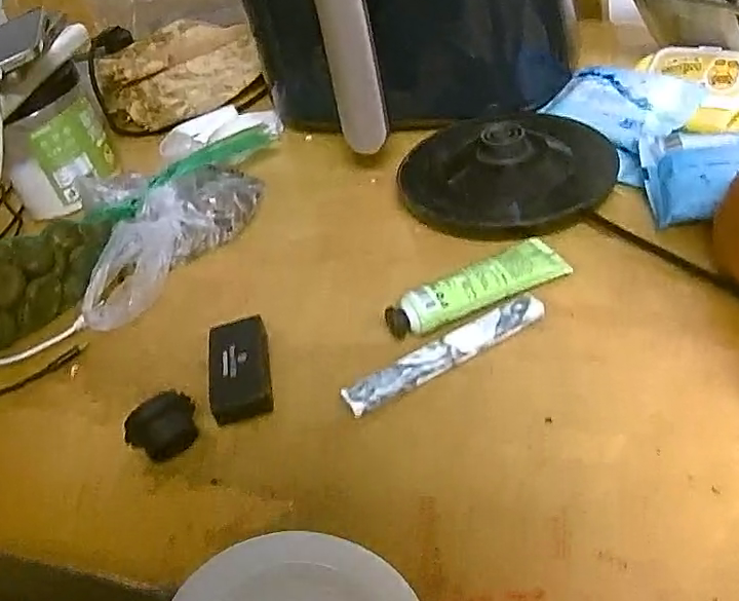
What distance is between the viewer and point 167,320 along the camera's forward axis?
49.5 cm

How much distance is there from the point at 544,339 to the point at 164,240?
277mm

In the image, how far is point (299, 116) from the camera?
2.140ft

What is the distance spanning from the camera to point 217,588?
0.13m

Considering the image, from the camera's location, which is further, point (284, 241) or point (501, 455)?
point (284, 241)

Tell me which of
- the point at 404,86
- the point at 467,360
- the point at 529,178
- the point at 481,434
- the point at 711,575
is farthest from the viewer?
the point at 404,86

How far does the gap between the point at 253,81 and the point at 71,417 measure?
448 mm

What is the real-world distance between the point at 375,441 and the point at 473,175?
217mm

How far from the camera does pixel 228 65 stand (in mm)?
785

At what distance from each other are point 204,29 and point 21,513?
0.64m

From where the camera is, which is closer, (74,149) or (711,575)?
(711,575)

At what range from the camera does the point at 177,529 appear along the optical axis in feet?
1.18

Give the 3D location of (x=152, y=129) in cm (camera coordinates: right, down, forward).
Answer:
(-21.2, -17.8, 74.3)

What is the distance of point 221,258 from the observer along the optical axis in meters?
0.54

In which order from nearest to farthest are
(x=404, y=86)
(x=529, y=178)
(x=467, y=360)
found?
(x=467, y=360) < (x=529, y=178) < (x=404, y=86)

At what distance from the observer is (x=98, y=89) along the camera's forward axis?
815mm

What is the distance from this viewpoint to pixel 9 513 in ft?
1.28

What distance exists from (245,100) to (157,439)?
1.519 ft

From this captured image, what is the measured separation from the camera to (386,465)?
1.191 feet

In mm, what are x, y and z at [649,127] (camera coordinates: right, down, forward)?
(196, -128, 512)

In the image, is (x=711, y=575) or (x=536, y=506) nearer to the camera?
(x=711, y=575)

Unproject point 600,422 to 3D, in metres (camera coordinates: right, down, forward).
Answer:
(0.112, 0.055, 0.357)

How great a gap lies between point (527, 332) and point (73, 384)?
281mm
